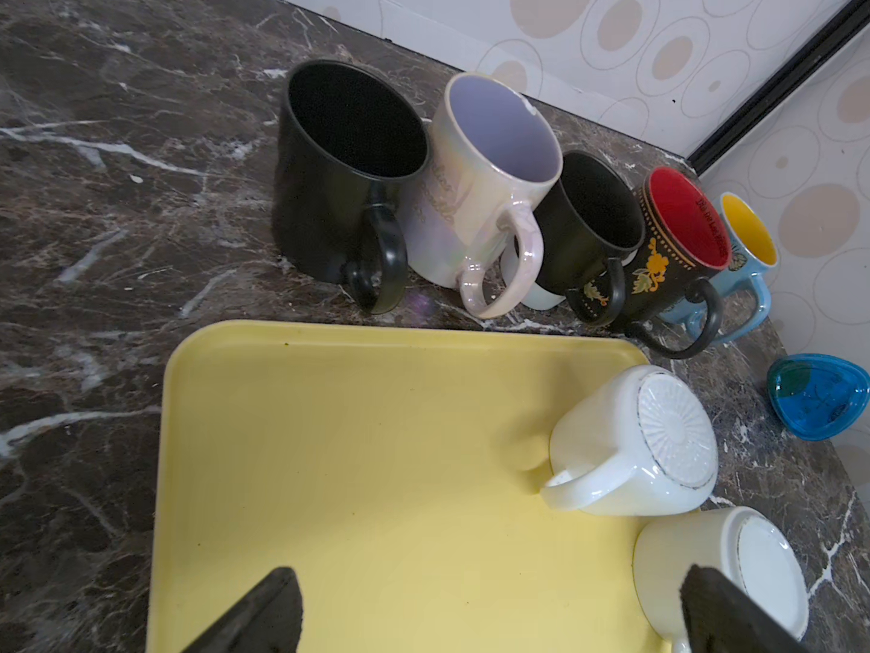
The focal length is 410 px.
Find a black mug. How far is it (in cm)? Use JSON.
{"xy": [352, 137], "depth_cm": 26.6}
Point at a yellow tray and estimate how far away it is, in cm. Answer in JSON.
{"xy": [356, 446], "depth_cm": 24.7}
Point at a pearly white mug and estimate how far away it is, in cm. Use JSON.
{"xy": [730, 539], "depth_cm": 26.3}
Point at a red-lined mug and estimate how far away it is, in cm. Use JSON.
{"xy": [674, 280], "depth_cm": 34.8}
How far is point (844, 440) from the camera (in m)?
0.612
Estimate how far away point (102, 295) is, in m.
0.216
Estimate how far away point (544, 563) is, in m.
0.279
